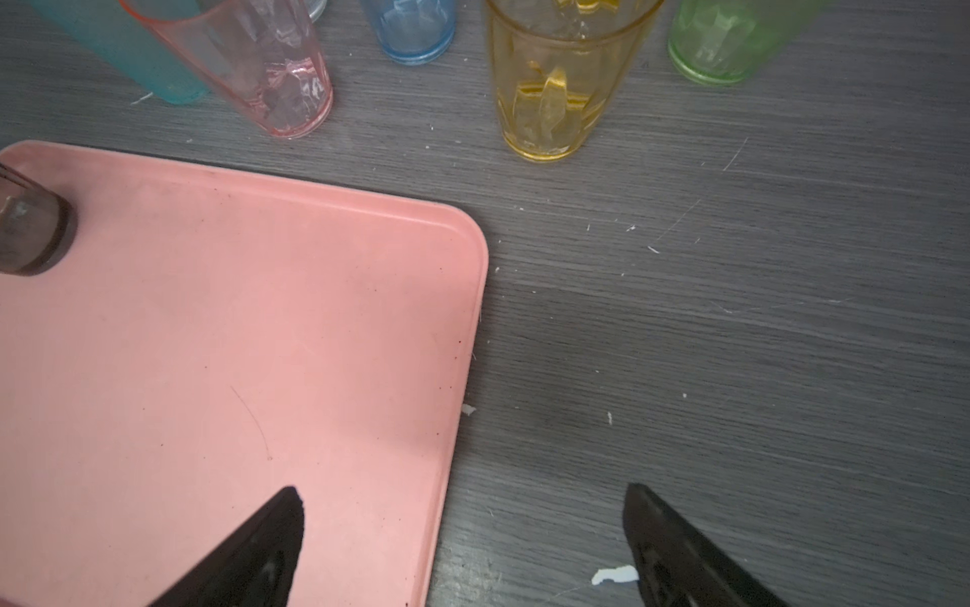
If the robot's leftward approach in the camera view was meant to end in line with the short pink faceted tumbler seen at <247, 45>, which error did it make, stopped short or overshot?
stopped short

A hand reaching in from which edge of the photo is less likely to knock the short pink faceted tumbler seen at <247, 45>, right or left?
right

